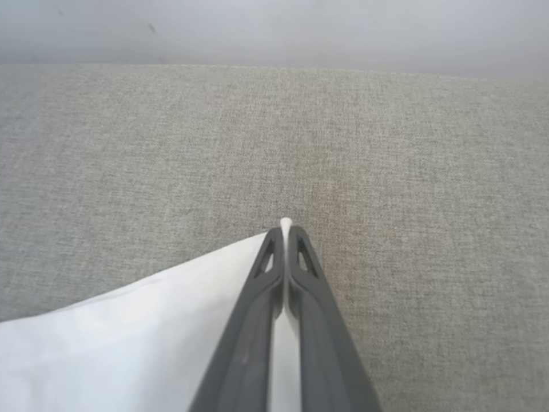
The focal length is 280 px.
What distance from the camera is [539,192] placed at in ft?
0.35

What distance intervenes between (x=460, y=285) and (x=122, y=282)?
125 mm

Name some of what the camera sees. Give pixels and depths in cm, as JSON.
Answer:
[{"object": "white sleeve", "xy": [117, 343], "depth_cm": 10.7}]

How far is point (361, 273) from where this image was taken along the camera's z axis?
0.325 feet

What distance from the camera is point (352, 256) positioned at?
0.335ft

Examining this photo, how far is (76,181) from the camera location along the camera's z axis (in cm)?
12.7

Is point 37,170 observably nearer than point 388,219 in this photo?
No

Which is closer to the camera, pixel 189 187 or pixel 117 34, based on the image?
pixel 189 187

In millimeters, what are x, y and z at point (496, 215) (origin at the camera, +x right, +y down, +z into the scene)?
(88, 3, 104)

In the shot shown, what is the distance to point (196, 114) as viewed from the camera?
5.46 inches

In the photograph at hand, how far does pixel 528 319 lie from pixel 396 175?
71 mm

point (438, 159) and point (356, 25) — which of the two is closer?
point (438, 159)

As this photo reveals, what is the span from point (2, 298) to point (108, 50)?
13.19 inches

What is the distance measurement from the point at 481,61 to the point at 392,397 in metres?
0.35

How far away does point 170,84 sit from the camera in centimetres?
15.0

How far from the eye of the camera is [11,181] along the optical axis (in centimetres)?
13.1

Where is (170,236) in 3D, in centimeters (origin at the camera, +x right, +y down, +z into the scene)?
(-4.0, 1.2, 11.2)

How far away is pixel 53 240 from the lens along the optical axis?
0.12 meters
